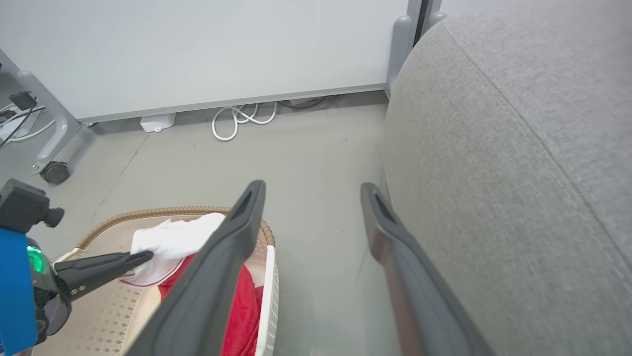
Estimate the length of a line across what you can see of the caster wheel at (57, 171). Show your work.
Real span ≈ 6.8 cm
Edges: (47, 182), (65, 163)
Apparent span = √((65 - 47)² + (182 - 163)²) = 26 px
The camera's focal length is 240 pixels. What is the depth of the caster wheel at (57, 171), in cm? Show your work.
Depth = focal length · real span / apparent span = 240 · 6.8 / 26 = 62.8 cm
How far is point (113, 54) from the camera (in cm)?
57.5
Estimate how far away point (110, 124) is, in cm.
82.1
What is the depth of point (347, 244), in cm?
47.9
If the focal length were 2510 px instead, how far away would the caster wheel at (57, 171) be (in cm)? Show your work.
Depth = focal length · real span / apparent span = 2510 · 6.8 / 26 = 656.5 cm
